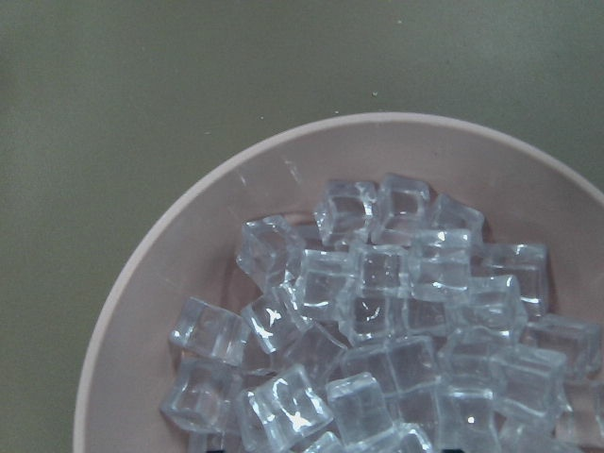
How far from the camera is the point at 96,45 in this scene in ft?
0.850

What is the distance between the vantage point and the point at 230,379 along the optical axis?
0.178 metres

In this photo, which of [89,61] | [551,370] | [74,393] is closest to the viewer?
[551,370]

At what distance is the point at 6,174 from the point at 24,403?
12.4 centimetres

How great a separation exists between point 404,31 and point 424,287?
16.9cm

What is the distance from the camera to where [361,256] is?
183mm

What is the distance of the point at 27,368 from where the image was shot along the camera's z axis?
22.6 cm

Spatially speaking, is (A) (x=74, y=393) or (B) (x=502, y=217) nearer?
(B) (x=502, y=217)

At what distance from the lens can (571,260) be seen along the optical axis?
0.554 feet

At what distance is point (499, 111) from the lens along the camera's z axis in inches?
10.17

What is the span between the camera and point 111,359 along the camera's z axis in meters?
0.140

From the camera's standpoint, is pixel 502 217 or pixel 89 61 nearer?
pixel 502 217

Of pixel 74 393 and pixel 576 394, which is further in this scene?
pixel 74 393

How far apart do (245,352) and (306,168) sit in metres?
0.079

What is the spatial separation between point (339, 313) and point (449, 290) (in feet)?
0.148

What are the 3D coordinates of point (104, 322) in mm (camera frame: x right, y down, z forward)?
(-61, 29, 135)

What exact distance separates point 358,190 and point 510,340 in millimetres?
84

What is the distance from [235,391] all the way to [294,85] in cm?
17.2

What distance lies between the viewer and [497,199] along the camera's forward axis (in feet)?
0.572

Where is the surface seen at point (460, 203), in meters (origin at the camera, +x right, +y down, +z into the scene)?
(0.065, -0.011, 0.183)

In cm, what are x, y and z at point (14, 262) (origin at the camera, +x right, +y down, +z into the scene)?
(-15.5, 1.8, 23.6)

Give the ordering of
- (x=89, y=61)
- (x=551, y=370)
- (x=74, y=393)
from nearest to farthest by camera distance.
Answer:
1. (x=551, y=370)
2. (x=74, y=393)
3. (x=89, y=61)

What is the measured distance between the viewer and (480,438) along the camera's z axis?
0.164 metres
